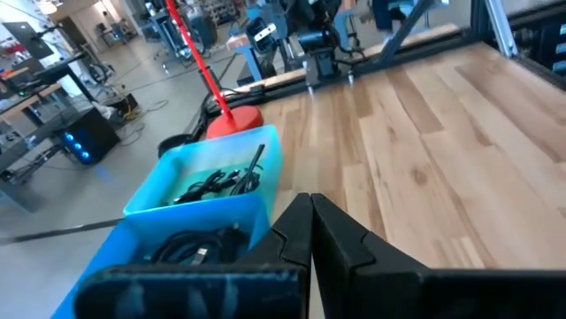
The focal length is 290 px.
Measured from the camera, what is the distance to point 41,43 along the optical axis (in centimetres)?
360.8

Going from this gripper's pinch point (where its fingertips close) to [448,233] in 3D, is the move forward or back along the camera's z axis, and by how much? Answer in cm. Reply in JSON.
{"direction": "forward", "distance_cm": 22.9}

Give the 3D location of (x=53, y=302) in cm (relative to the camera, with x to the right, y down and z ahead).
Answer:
(-148.1, 89.6, 181.4)

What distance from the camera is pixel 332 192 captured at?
456 millimetres

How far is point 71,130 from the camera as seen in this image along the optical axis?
3256mm

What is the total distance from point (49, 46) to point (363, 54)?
455.4 cm

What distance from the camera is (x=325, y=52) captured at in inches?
28.67

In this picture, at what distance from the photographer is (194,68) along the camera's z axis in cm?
525.3

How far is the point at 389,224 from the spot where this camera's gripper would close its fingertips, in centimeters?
30.2

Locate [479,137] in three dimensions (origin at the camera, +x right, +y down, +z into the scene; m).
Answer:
(0.302, -0.038, 0.440)

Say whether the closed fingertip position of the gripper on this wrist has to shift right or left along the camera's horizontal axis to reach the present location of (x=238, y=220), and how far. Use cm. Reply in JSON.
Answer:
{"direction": "left", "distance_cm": 8.1}

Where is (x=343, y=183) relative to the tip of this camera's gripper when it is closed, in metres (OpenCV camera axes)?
(0.085, 0.016, 0.355)

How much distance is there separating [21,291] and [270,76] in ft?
7.602

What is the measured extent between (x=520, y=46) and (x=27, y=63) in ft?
15.437

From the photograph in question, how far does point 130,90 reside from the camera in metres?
5.075

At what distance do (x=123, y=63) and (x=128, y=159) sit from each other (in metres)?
3.189

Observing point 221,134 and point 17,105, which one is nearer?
point 221,134

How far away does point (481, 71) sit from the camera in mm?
584

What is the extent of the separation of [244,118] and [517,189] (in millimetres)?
556

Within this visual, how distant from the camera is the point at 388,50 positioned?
28.36 inches

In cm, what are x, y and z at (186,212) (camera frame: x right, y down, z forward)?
(-15.3, 7.7, 44.2)

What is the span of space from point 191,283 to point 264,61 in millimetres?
2063

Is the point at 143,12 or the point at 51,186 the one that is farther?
the point at 143,12

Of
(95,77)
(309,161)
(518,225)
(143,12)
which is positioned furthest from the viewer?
(143,12)

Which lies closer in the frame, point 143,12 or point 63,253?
point 63,253

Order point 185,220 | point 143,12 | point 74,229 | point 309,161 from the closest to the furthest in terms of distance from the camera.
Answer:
point 185,220, point 309,161, point 74,229, point 143,12

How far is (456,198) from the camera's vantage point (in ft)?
1.222
